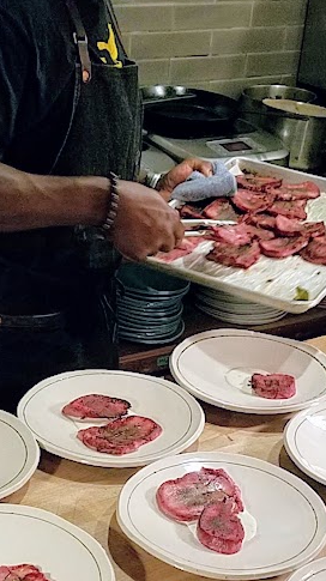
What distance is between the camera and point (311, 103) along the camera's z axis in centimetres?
380

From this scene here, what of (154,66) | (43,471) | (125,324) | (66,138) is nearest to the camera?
(43,471)

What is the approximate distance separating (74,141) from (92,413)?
629 millimetres

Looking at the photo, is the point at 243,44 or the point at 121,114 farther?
the point at 243,44

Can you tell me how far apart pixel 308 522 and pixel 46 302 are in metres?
0.94

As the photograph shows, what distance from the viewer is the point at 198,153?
3.10 metres

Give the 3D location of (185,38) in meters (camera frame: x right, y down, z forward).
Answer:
(0.09, -1.00, 3.72)

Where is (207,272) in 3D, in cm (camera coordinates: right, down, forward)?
(10, -4, 204)

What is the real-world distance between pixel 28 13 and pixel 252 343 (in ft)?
2.57

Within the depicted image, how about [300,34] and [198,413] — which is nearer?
[198,413]

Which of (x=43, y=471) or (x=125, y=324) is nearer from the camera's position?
(x=43, y=471)

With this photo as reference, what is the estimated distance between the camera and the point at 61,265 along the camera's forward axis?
212 cm

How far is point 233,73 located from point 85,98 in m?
2.13

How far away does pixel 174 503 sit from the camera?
1.40 metres

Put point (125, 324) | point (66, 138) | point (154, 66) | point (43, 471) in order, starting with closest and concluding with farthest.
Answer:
1. point (43, 471)
2. point (66, 138)
3. point (125, 324)
4. point (154, 66)

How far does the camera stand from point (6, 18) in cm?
171

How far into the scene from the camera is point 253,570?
1.28 metres

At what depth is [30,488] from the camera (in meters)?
1.47

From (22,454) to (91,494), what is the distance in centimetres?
12

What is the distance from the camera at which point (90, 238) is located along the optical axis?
212cm

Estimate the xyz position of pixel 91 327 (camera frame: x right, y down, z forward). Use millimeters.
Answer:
(-169, 87, 2258)

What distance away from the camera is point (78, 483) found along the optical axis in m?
1.49

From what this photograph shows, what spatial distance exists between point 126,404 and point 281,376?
322 millimetres
